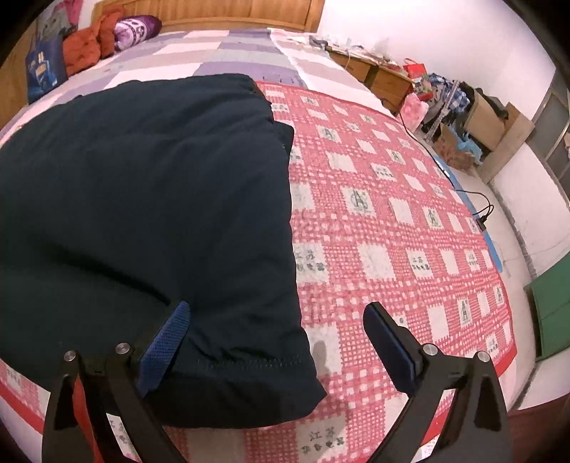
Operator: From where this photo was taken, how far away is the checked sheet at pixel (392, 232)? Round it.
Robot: It's roughly 0.25 meters from the lens.
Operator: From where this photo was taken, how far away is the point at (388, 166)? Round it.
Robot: It's roughly 0.34 meters from the lens.
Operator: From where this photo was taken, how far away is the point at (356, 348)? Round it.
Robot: It's roughly 0.16 meters from the lens.
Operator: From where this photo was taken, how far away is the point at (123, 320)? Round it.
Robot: It's roughly 0.11 meters from the lens.
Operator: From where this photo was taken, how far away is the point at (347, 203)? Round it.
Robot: It's roughly 0.25 meters from the lens.
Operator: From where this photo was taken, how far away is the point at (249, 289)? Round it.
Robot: It's roughly 0.13 meters from the lens.
